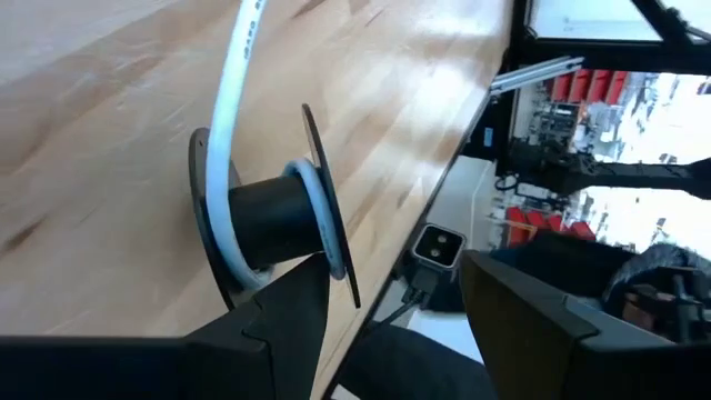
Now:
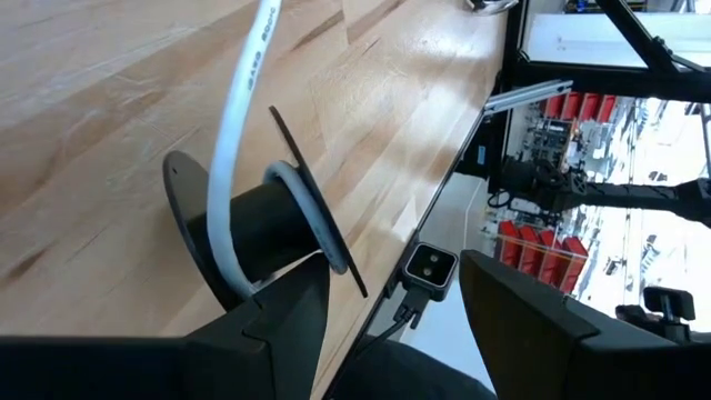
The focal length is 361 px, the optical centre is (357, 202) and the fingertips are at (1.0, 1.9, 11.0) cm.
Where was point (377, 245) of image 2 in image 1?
[383, 227]
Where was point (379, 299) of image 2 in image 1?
[386, 282]
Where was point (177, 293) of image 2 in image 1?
[181, 272]
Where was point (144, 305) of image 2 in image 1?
[148, 282]
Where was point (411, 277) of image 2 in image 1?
[419, 258]
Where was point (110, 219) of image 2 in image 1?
[109, 192]
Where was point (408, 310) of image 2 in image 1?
[416, 292]
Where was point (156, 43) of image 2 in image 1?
[149, 4]
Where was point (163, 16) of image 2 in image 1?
out of view
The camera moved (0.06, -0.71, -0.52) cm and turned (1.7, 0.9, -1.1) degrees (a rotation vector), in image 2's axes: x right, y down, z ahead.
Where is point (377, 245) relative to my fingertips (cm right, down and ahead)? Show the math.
In image 1: (383, 227)
Lens distortion: small
With the camera's turn undone = (383, 227) rotated by (-1.7, -0.9, 1.1) degrees = (377, 238)
Parallax in y = 238 - 245 = -7 px, too small to triangulate
Depth by eye ≈ 31.8 cm
Right of the camera = (x - centre x) * depth / focal length = (377 - 357) * 31.8 / 361 = 1.8 cm
Down from the camera = (y - centre y) * depth / focal length = (245 - 202) * 31.8 / 361 = 3.8 cm
From the fingertips = (right, down, depth) - fingertips = (1.8, 3.8, 31.8) - (1.0, 1.9, 11.0) = (0.8, 1.9, 20.8) cm
Between the fingers? no
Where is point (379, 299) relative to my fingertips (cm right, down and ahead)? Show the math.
In image 1: (386, 282)
Lens distortion: small
With the camera's turn undone = (386, 282) rotated by (-1.7, -0.9, 1.1) degrees = (379, 294)
Parallax in y = 294 - 299 = -5 px, too small to triangulate
Depth by eye ≈ 35.2 cm
Right of the camera = (x - centre x) * depth / focal length = (379 - 357) * 35.2 / 361 = 2.1 cm
Down from the camera = (y - centre y) * depth / focal length = (299 - 202) * 35.2 / 361 = 9.5 cm
From the fingertips = (right, down, depth) - fingertips = (2.1, 9.5, 35.2) - (1.0, 1.9, 11.0) = (1.1, 7.6, 24.2) cm
Between the fingers? no
